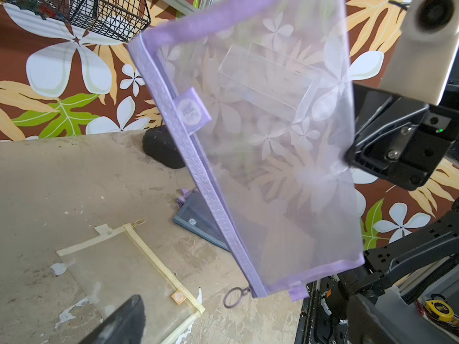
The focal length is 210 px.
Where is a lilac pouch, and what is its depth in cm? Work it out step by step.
Position in the image: (242, 69)
Endpoints: (194, 179), (352, 99)
Apparent size = √((352 − 194)² + (179 − 99)²) = 177 px
Physical size ≈ 11.8 cm
Distance = focal length × physical size / apparent size = 210 × 11.8 / 177 = 14.0 cm
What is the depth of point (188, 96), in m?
0.132
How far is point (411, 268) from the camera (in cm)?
41.7
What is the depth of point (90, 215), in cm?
41.1
